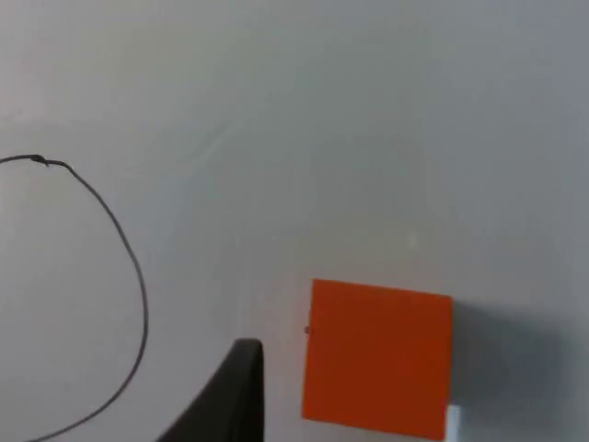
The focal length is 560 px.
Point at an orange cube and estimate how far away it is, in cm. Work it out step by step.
Location: (377, 373)
Edge pixels: (308, 352), (449, 367)
Apparent size = sqrt((449 - 308)^2 + (367 - 352)^2) = 142 px
Physical size ≈ 4.9 cm
Depth = focal length * physical size / apparent size = 560 * 4.9 / 142 = 19.3 cm
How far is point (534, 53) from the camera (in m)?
0.26
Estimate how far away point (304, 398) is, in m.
0.20
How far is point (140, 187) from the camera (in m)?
0.28
